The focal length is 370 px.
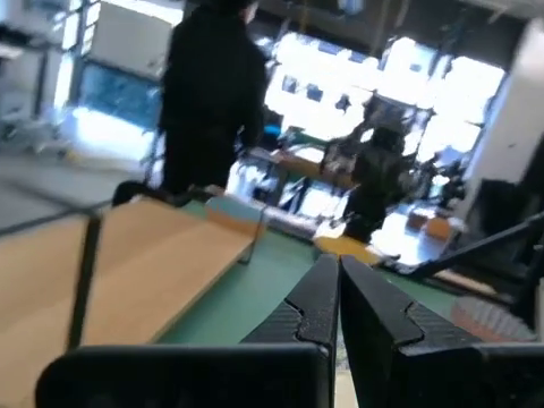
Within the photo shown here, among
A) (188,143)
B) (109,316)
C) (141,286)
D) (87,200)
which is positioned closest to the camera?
(109,316)

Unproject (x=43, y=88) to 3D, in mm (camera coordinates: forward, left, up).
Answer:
(3867, 2278, 1153)

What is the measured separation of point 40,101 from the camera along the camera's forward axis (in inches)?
152.01

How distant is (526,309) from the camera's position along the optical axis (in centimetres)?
71.0

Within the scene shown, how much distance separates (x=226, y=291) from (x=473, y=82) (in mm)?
4015

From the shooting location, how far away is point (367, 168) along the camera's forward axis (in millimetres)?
582

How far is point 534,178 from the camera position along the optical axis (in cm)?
354.7

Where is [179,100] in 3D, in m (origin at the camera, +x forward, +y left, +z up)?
(1.263, 0.306, 0.348)

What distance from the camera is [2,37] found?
3.434 meters

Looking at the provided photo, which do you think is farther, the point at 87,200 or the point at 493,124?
the point at 493,124

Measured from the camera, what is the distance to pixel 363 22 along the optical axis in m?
3.695

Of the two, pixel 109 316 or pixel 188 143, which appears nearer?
pixel 109 316

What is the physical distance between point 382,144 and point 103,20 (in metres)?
4.316

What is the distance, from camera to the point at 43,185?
112.50 inches

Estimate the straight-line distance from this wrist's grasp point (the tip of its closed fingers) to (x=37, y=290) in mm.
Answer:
320

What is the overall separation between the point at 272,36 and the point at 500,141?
2.640 m

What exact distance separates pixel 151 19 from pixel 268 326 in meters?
4.573

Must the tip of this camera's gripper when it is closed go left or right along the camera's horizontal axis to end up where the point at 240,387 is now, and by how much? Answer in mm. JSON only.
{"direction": "left", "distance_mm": 23}

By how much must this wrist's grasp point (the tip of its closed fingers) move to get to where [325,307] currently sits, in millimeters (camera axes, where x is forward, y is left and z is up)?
(-38, 9, 0)

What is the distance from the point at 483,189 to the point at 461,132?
0.972 metres

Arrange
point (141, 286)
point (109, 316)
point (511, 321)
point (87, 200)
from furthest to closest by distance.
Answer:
point (87, 200) → point (511, 321) → point (141, 286) → point (109, 316)

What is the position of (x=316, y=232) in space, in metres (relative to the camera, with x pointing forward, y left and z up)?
(0.841, -0.105, -0.067)

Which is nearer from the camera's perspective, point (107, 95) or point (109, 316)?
point (109, 316)

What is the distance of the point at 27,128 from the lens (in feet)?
11.656

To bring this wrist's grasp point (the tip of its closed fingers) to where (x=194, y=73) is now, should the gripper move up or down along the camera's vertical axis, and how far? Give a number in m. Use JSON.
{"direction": "up", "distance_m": 0.453}

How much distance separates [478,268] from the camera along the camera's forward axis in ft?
8.986

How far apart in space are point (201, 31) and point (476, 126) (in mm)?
3448
